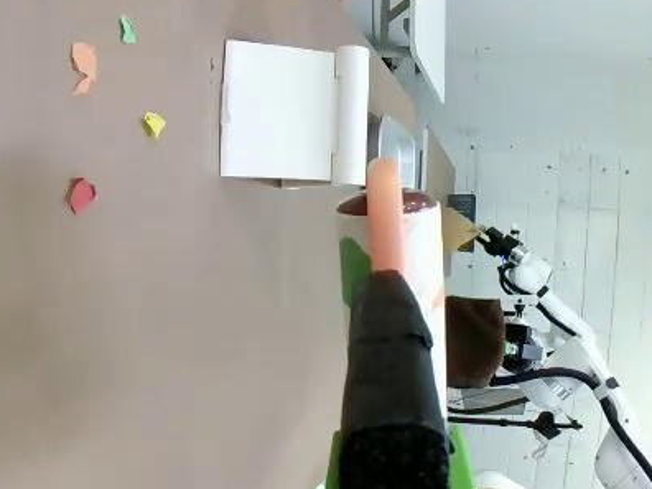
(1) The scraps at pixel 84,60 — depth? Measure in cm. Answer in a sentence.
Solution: From the lens, the scraps at pixel 84,60 is about 27.9 centimeters away.
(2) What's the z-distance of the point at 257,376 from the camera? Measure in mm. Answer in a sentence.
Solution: Seen from the camera, the point at 257,376 lies at a depth of 504 millimeters.
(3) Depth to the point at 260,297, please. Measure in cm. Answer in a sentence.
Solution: The point at 260,297 has a depth from the camera of 50.6 centimeters.
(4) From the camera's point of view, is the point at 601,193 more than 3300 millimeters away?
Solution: Yep
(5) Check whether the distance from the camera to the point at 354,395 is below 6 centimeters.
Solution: Nope
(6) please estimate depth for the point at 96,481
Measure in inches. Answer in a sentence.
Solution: The point at 96,481 appears at a camera distance of 11.4 inches.
